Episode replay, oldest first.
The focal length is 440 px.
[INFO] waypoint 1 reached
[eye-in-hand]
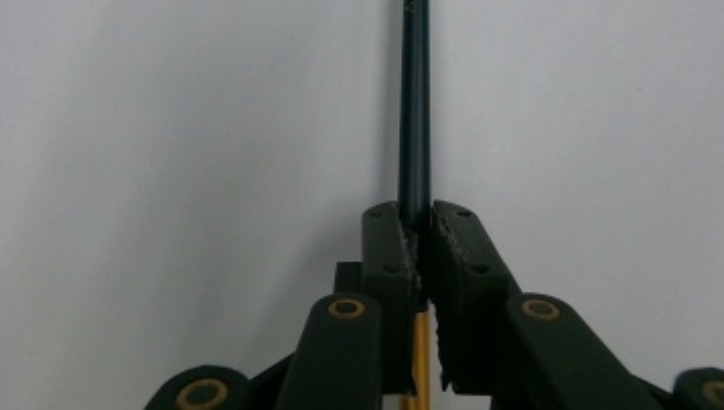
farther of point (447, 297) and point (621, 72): Point (621, 72).
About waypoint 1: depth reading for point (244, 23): 12cm.
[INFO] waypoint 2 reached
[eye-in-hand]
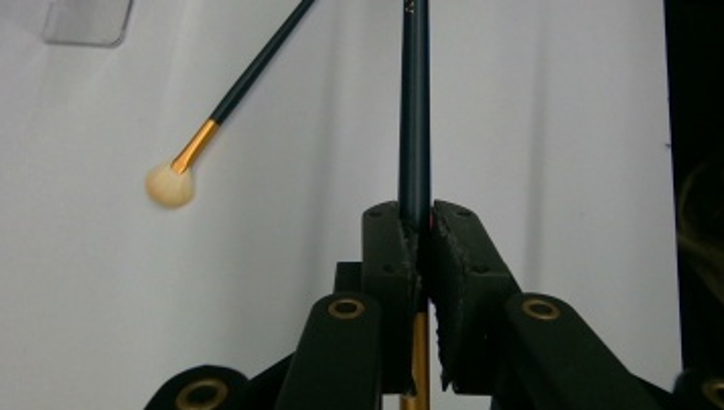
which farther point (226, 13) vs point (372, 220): Point (226, 13).
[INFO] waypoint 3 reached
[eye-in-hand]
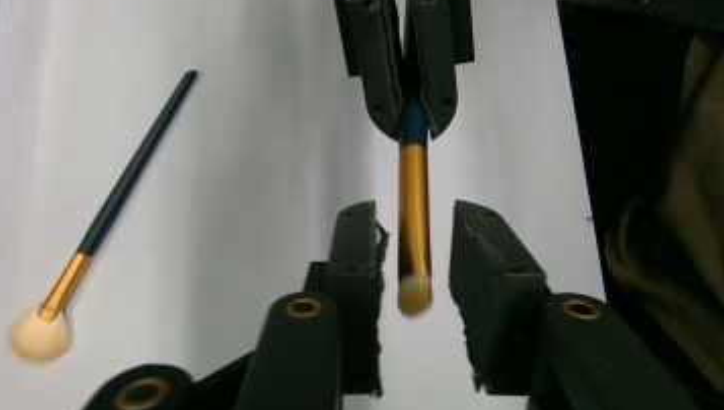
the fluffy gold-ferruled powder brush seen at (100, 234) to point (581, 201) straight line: 24cm.
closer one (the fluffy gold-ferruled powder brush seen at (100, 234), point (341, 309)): Point (341, 309).
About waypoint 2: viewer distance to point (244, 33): 27cm.
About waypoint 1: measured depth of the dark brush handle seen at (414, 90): 10cm.
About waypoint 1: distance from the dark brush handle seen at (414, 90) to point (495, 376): 6cm.
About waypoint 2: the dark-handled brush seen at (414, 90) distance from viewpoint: 10cm.
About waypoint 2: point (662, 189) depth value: 22cm.
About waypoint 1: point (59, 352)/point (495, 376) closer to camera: Point (495, 376).
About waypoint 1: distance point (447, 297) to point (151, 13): 11cm.
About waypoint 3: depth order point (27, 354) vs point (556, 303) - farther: Point (27, 354).
